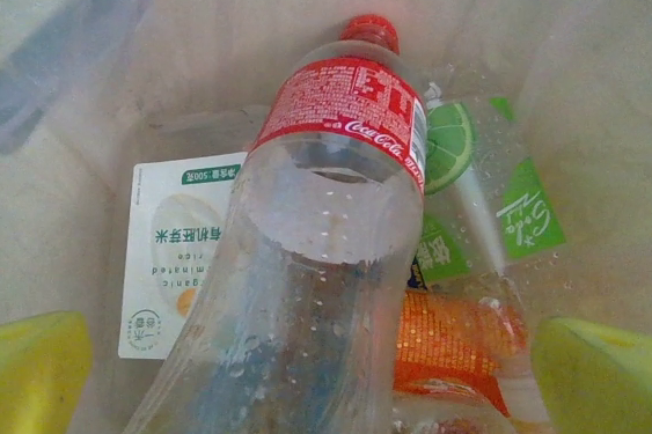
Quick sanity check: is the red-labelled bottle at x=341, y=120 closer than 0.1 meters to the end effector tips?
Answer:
yes
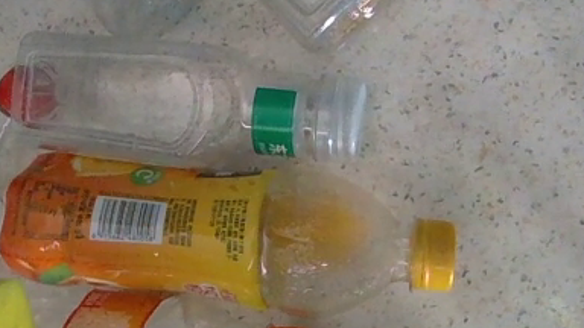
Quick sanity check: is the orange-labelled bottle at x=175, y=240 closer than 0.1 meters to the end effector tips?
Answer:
no
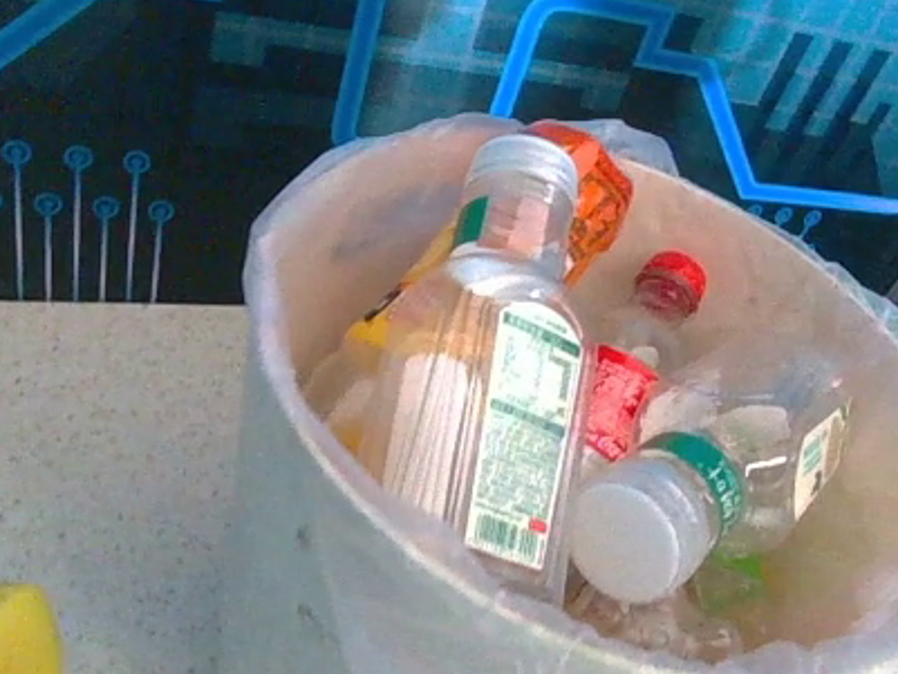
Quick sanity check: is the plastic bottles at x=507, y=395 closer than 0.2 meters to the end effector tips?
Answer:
yes
